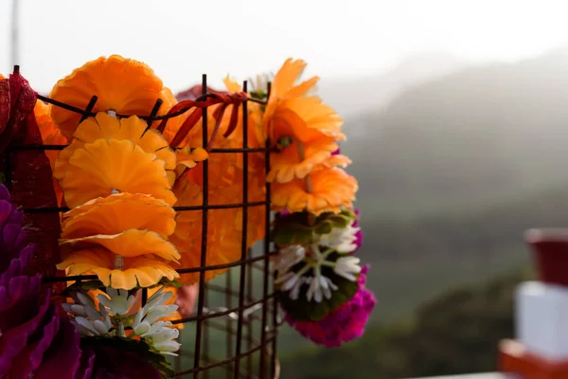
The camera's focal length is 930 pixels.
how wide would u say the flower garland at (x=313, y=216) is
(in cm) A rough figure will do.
6 cm
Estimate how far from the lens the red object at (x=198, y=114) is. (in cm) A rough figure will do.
57 cm
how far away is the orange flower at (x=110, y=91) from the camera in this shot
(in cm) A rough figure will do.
54 cm
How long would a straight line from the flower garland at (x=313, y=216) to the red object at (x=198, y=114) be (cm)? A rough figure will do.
12 cm
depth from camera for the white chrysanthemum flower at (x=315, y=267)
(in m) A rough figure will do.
0.66 m
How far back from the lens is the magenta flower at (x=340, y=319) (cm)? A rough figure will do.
68 cm
